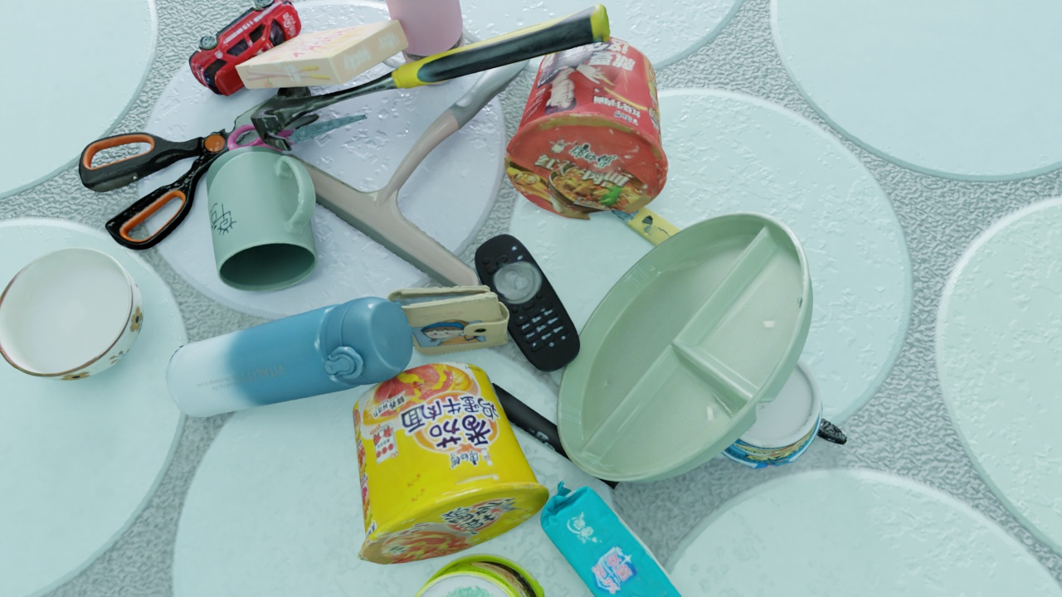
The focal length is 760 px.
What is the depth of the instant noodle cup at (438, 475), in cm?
56.7
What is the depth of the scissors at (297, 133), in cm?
71.7
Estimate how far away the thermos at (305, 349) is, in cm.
57.4
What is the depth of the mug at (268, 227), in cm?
65.7
